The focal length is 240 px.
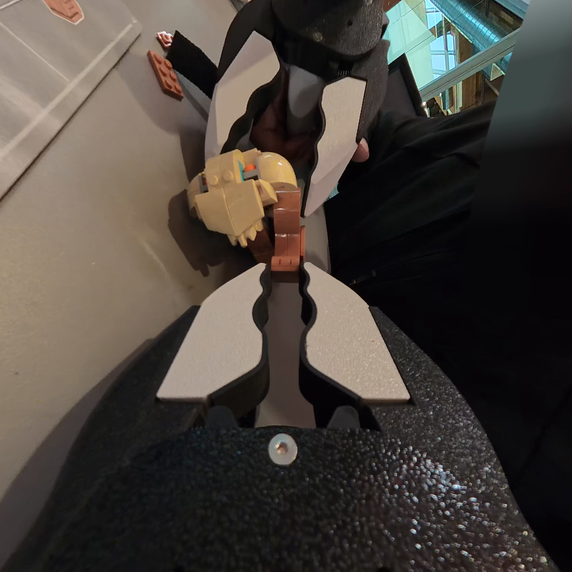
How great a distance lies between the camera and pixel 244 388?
0.068 meters

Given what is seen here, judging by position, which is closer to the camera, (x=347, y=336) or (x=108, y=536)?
(x=108, y=536)

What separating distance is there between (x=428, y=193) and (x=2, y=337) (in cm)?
37.5

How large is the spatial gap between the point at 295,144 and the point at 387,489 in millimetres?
233

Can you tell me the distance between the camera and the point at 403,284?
0.930ft

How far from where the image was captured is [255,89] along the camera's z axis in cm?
14.9

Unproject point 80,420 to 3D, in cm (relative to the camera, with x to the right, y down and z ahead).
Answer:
(-7.0, 4.6, 8.2)

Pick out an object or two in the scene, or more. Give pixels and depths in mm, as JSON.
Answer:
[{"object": "worktop", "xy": [77, 247], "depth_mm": 95}]

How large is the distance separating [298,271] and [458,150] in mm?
314

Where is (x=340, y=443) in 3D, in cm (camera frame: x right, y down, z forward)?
(1.1, 3.3, 5.0)

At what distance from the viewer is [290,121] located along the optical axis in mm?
195

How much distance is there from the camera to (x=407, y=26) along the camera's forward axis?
153.59 inches

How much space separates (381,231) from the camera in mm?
323

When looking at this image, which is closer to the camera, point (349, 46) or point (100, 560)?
point (100, 560)

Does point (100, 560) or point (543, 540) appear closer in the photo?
point (100, 560)

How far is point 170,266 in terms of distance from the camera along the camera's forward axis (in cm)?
12.9

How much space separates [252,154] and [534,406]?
0.280 m

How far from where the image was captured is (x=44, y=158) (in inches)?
3.69
